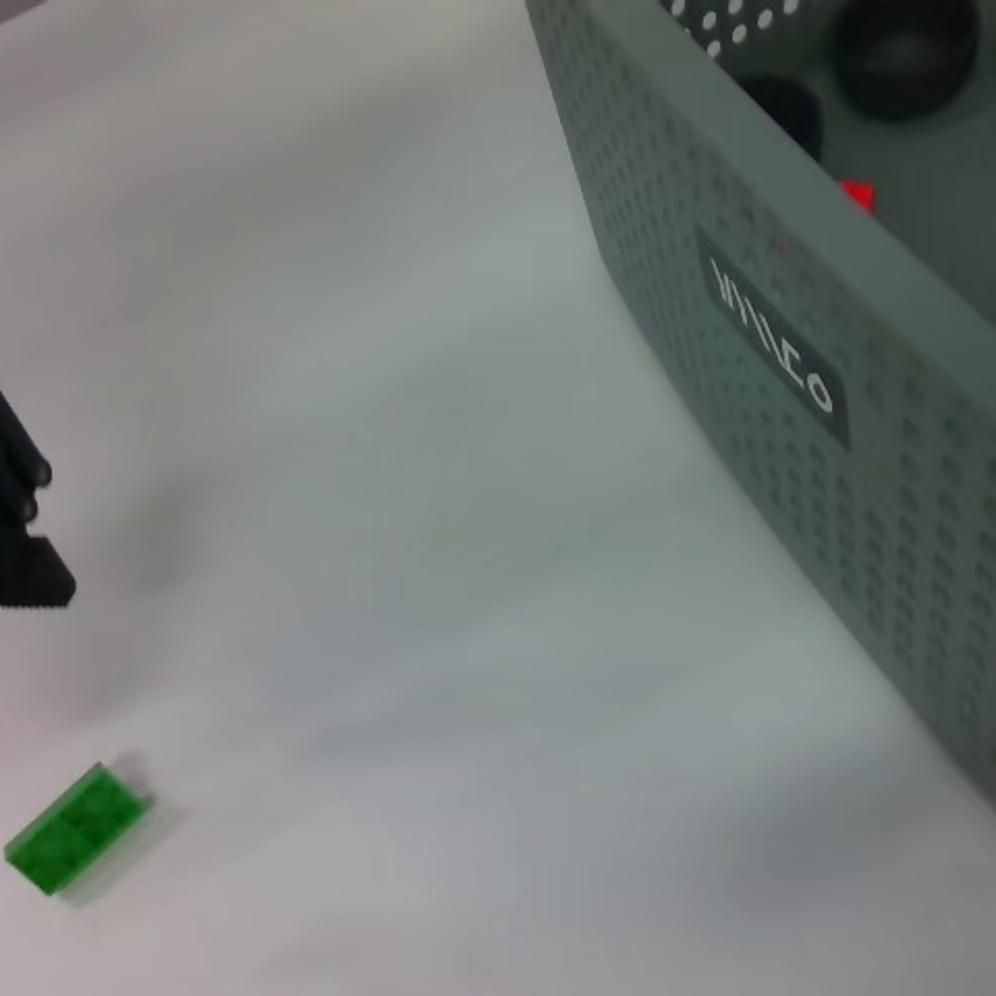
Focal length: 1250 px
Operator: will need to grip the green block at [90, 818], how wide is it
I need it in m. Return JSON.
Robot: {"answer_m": 0.017}
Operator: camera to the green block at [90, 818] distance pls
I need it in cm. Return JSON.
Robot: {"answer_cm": 32.0}
